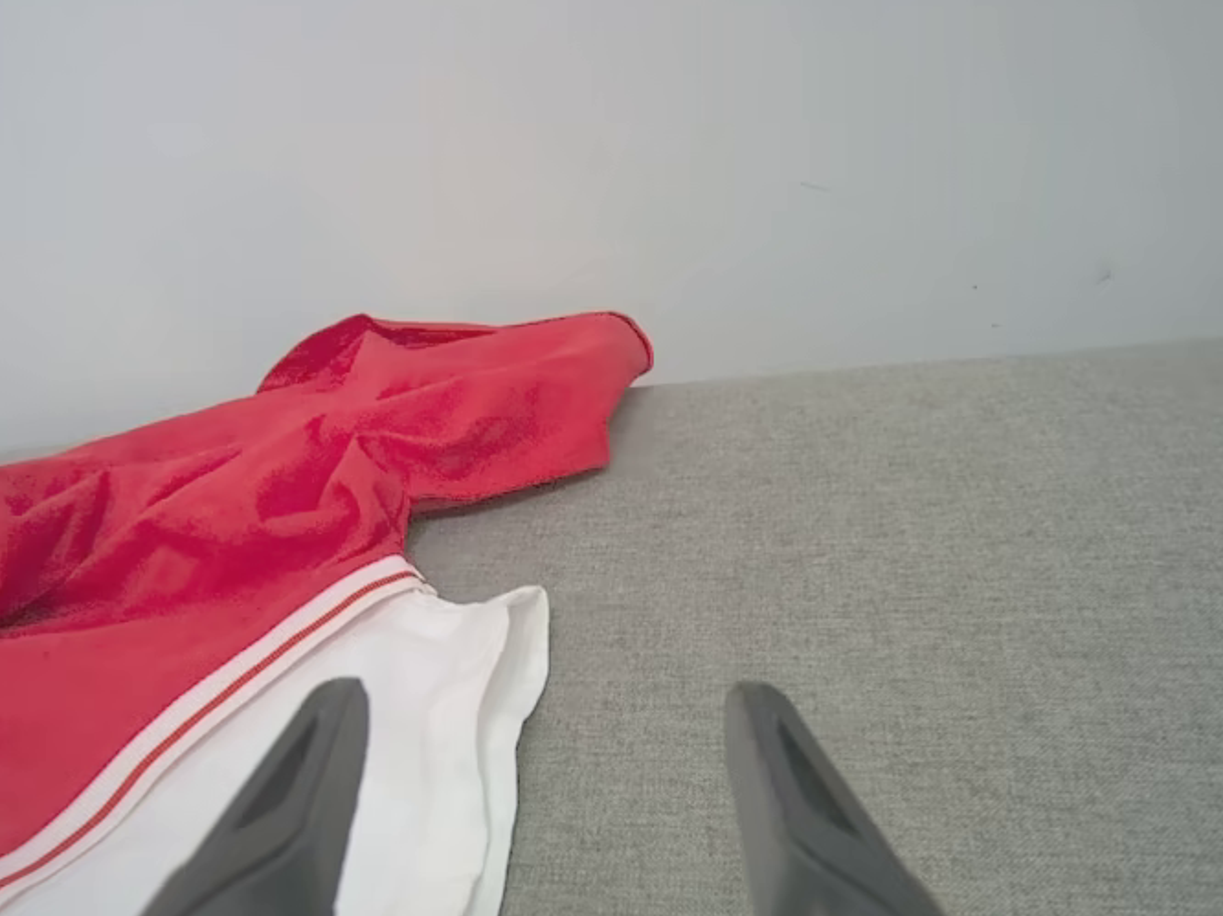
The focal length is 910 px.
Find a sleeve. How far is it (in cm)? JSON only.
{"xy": [483, 423], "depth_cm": 30.7}
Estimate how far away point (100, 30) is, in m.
0.457
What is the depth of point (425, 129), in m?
0.469
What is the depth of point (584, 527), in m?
0.299
